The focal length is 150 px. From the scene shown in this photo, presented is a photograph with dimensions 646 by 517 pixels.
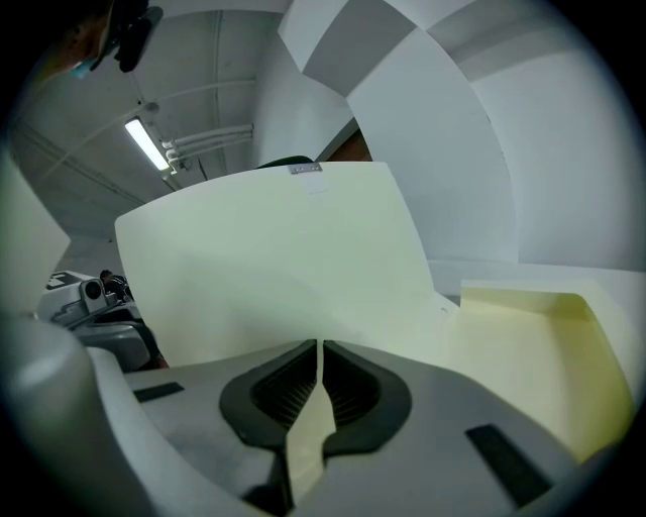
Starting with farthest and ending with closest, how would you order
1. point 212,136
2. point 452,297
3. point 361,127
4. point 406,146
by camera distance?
1. point 212,136
2. point 361,127
3. point 406,146
4. point 452,297

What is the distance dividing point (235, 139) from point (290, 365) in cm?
284.8

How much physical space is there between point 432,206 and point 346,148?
657 mm

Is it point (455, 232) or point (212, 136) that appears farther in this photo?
point (212, 136)

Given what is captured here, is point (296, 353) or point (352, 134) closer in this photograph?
point (296, 353)

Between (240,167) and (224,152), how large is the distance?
0.676 meters

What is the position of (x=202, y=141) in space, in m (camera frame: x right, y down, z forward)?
(-1.691, -1.692, 1.477)

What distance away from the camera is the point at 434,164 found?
13.04 inches

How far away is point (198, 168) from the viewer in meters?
2.171

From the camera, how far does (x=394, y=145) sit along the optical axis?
40.5 cm

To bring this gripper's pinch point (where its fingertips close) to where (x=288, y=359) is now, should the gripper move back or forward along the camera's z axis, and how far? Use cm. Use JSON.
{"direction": "back", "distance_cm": 2.9}

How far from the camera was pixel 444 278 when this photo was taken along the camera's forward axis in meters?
0.342

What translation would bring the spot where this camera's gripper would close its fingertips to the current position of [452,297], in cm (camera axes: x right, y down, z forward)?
(28.7, 2.3, 15.9)

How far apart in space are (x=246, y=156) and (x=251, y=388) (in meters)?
3.474

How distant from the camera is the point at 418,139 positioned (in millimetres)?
333

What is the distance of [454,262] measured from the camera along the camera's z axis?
0.379 meters

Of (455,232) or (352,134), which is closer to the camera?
(455,232)

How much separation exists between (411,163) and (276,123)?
4.600 ft

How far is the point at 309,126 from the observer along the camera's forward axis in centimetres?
78.1

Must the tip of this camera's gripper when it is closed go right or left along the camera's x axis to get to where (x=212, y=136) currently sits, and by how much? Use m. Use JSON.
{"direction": "left", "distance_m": 1.539}

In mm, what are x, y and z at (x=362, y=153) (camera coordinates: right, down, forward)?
(218, -584, 710)

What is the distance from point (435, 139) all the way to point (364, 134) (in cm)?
27.8

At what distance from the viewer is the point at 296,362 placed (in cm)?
8.0

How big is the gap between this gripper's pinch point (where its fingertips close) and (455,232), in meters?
0.488

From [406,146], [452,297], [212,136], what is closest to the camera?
[452,297]

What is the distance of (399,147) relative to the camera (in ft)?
1.297

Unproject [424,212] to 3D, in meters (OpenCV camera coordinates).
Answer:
(0.326, -0.158, 0.422)
